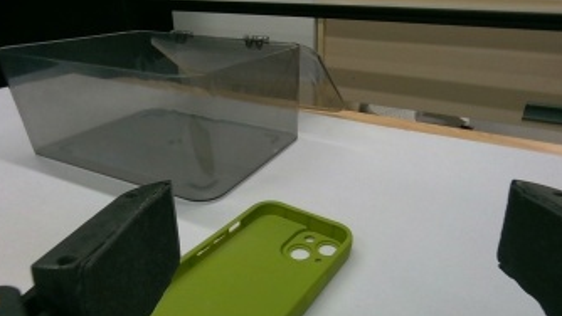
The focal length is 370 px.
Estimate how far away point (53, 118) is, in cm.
31.5
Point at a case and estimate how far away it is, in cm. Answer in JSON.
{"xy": [246, 294], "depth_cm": 19.8}
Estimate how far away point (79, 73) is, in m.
0.28
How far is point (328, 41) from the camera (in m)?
1.46
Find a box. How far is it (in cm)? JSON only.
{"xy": [153, 110], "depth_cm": 25.7}
